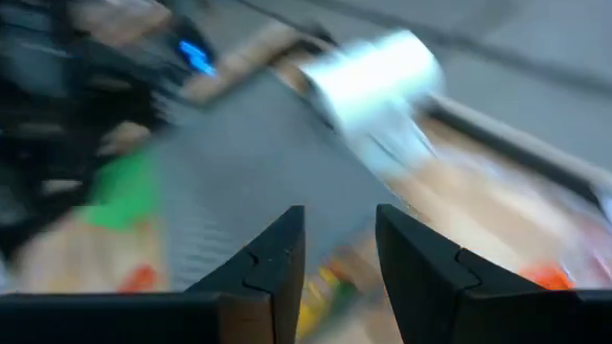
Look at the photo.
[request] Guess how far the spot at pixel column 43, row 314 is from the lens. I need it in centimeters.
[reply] About 3.5 centimeters from the camera.
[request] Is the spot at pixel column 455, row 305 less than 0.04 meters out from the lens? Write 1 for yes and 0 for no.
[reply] 0
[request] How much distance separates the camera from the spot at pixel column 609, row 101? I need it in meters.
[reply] 1.377 meters, roughly.
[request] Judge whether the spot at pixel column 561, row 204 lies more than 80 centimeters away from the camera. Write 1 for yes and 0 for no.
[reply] 0
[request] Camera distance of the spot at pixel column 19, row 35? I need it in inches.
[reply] Looks like 10.2 inches.
